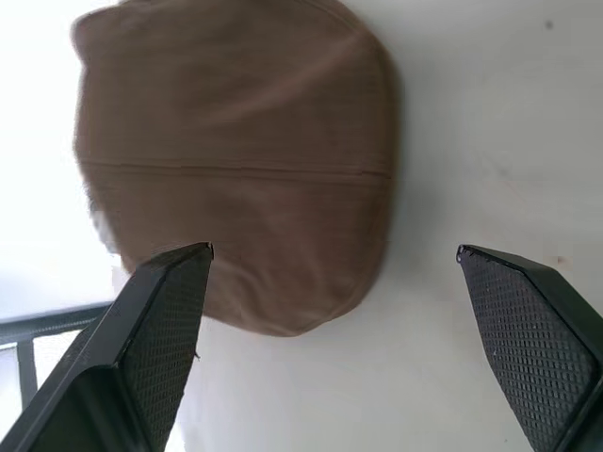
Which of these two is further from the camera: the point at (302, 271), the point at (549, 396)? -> point at (302, 271)
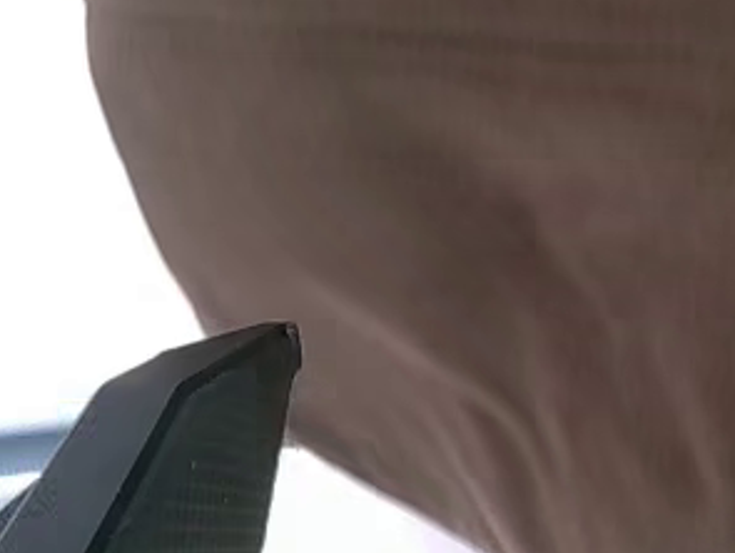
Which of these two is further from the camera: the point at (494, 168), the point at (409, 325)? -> point at (409, 325)
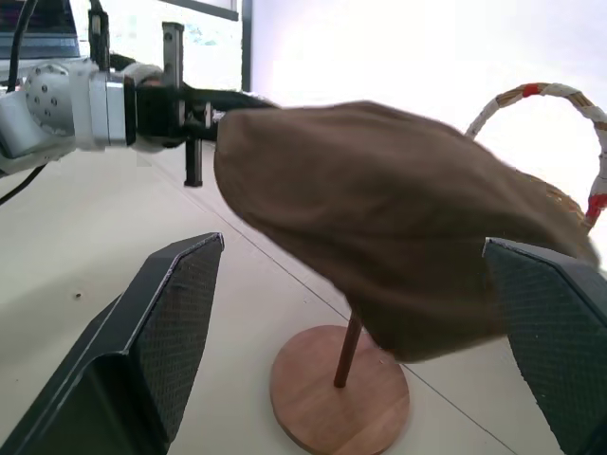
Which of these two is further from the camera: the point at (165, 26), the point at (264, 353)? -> point at (264, 353)
